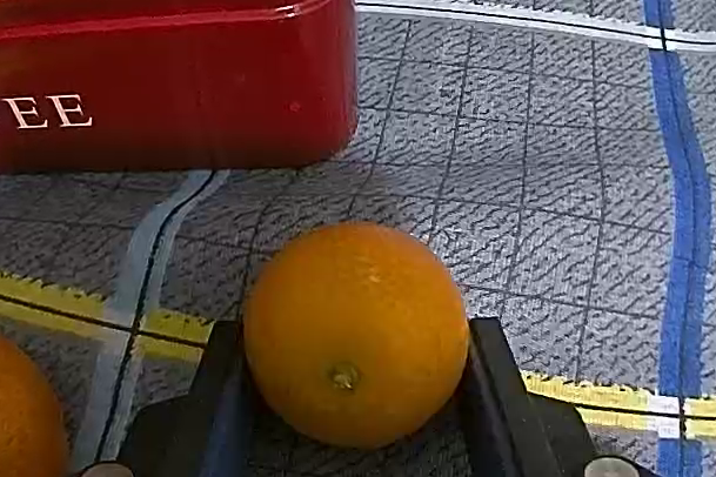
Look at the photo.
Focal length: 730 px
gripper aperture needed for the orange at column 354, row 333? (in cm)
~3.3 centimeters

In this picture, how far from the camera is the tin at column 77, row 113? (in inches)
~5.6 inches

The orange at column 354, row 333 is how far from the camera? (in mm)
~99 millimeters

